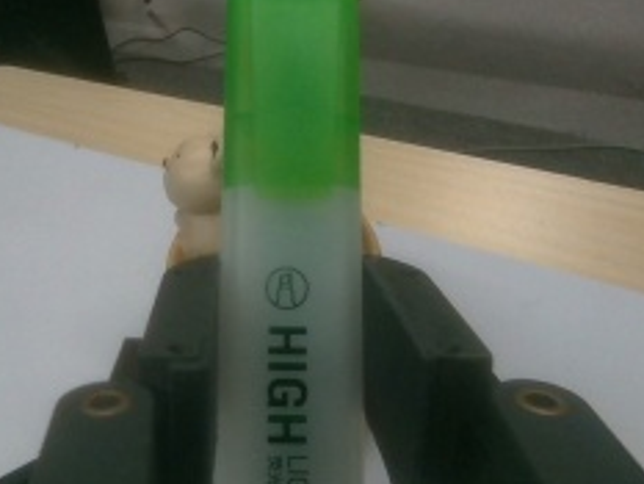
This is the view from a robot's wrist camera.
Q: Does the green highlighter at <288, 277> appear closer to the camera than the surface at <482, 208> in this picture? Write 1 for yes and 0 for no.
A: 1
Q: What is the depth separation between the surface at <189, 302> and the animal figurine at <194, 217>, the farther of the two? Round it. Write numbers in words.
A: Ten centimetres
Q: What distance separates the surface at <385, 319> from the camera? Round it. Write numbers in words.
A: Nine centimetres
